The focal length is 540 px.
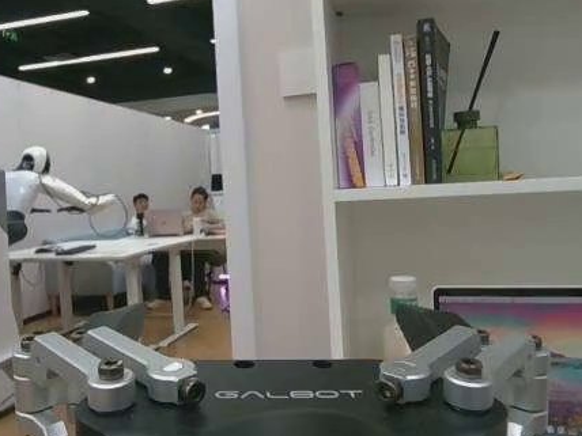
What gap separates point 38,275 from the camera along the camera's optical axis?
4.322 m

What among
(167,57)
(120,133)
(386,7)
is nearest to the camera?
(386,7)

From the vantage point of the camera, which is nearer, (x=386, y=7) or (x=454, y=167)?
(x=454, y=167)

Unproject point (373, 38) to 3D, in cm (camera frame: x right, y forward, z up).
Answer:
(15.5, 101.9, 34.3)

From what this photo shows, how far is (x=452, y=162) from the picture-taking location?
2.948 ft

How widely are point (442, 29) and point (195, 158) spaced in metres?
5.497

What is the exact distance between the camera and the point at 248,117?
1.097 m

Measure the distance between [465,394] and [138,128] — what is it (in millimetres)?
6185

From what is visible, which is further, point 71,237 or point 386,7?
point 71,237

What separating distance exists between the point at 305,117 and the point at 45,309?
408.6cm

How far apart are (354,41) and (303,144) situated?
22.1 cm

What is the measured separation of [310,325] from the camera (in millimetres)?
1104

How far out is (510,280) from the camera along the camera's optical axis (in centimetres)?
101.2

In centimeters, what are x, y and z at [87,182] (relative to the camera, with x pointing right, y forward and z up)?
(-197.5, 502.9, 34.2)

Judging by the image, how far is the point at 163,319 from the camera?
14.742ft

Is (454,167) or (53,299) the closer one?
(454,167)

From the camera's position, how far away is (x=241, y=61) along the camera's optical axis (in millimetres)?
1091

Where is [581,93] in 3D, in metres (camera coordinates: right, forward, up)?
(0.505, 0.966, 0.220)

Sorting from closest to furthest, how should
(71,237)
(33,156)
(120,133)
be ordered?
(33,156) → (71,237) → (120,133)

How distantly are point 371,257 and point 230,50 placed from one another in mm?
507

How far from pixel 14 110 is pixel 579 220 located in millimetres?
4427

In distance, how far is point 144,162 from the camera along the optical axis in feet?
19.669

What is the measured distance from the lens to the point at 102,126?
5387mm
